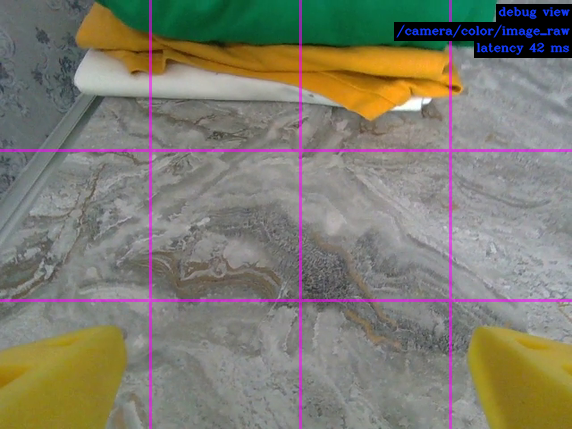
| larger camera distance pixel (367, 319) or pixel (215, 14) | pixel (215, 14) |
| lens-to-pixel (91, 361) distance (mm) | 81 |
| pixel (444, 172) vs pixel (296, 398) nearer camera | pixel (296, 398) |
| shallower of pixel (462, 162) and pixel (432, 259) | pixel (432, 259) |
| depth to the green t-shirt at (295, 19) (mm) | 203 |
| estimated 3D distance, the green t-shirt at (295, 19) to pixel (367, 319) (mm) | 170 |
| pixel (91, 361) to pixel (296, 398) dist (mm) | 94 |
